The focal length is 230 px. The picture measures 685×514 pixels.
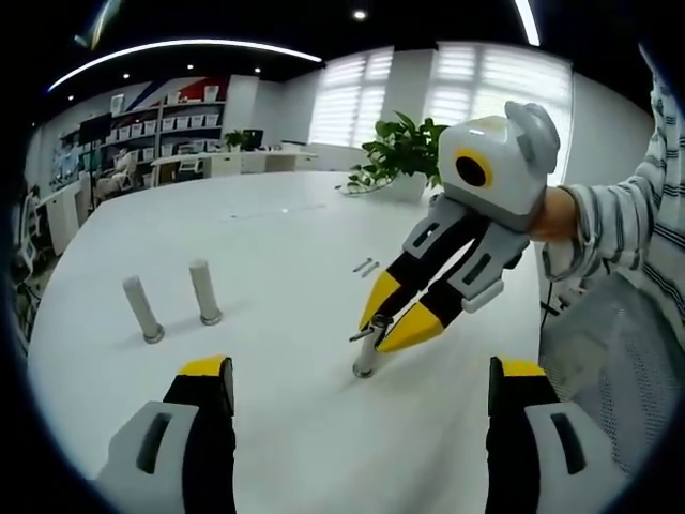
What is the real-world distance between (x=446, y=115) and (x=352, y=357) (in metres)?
2.754

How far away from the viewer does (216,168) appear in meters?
2.223

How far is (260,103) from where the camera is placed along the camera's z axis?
3.950 m

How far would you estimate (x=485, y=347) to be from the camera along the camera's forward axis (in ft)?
0.734

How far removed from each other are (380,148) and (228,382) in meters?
0.842

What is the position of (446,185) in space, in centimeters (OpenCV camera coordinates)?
(6.8, -5.8, 15.7)

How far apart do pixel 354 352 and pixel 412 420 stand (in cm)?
8.3

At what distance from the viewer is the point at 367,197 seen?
2.574 feet

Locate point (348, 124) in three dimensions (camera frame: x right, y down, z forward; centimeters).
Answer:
(-13.8, -216.0, 312.3)

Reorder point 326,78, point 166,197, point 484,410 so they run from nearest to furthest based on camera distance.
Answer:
point 484,410 → point 166,197 → point 326,78

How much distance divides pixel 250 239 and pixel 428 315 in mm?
327

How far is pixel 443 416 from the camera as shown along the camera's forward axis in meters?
0.146

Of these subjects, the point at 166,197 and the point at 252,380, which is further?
the point at 166,197

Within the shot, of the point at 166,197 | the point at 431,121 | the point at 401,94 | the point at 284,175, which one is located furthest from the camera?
the point at 401,94

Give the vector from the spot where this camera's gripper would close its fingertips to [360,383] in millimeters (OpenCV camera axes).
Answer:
(-1, 43, 54)

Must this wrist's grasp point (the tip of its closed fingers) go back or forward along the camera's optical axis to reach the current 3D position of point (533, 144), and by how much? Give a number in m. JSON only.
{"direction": "back", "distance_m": 0.025}

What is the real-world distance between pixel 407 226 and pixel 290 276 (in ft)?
1.214

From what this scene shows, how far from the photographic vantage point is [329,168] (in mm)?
3564

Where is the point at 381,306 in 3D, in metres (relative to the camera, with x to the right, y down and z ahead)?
(0.018, 0.033, 0.161)

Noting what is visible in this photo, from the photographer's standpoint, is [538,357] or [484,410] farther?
[538,357]

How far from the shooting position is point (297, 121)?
3.925m

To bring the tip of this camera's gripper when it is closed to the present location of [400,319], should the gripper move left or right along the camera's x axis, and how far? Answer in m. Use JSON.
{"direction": "right", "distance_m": 0.026}

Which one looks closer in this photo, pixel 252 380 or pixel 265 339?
pixel 252 380

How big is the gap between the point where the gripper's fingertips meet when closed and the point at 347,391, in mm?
66

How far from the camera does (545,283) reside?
67.29 inches

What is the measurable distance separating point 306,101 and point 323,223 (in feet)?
14.814

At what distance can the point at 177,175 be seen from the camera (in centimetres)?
309.5
